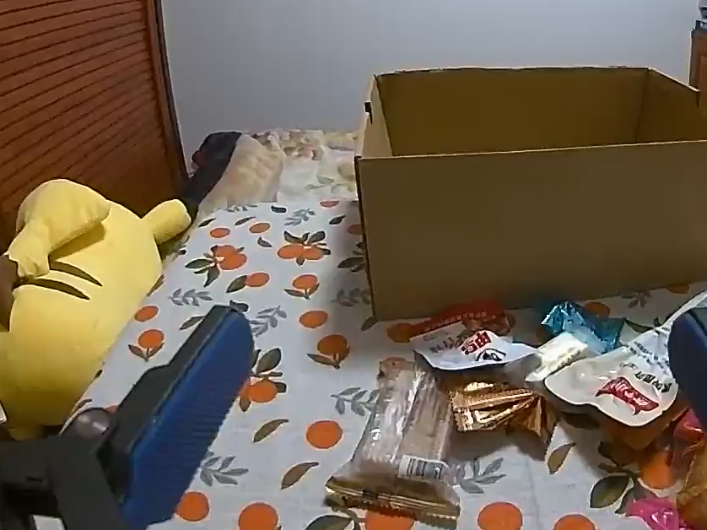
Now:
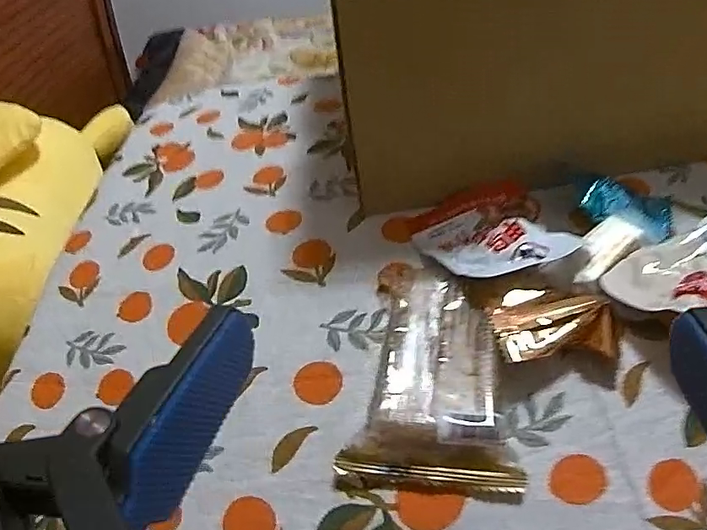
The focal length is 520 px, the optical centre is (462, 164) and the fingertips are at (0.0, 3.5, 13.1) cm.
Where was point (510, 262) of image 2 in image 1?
[475, 361]
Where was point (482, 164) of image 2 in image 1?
[474, 286]
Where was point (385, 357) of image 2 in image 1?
[372, 418]
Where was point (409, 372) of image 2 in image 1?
[387, 429]
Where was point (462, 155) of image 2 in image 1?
[454, 279]
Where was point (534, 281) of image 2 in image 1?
[495, 377]
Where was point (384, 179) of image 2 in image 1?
[392, 294]
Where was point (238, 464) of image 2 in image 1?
[257, 481]
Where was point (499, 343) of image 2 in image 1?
[454, 416]
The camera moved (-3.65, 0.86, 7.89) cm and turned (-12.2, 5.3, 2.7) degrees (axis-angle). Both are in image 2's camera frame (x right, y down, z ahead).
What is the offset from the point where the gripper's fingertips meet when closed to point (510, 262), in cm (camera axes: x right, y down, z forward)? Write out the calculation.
Same point in image 1: (475, 361)
Lens distortion: small
Corrected for the turn = (475, 361) rotated by (12.2, -5.3, -2.7) degrees = (434, 243)
Shift in x = 434 - 510 = -76 px
Pixels from centre = 434 - 462 = -28 px
Depth = (focal length * move right - pixels from centre * move ahead) / shift = (520 * (-3.65) - (-28) * 7.89) / (-76) = (-1898 - (-220.92)) / (-76) = -1677.08 / (-76) = 22.1 cm
Right of the camera = (x - centre x) * depth / focal length = (510 - 462) * 22.1 / 520 = 2.0 cm
Down from the camera = (y - centre y) * depth / focal length = (262 - 164) * 22.1 / 520 = 4.2 cm
From the fingertips = (right, down, depth) - fingertips = (2.0, 4.2, 22.1) - (0.0, 3.5, 13.1) = (2.0, 0.7, 9.0) cm
Is that point where the fingertips would close? no
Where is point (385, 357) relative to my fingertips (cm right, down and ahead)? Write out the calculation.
Same point in image 1: (372, 418)
Lens distortion: too large to triangulate
Estimated depth: about 18.2 cm
Right of the camera: about -2.9 cm
Down from the camera: about 7.2 cm
From the fingertips = (right, down, depth) - fingertips = (-2.9, 7.2, 18.2) - (0.0, 3.5, 13.1) = (-2.9, 3.7, 5.1) cm
Is that point where the fingertips would close? no
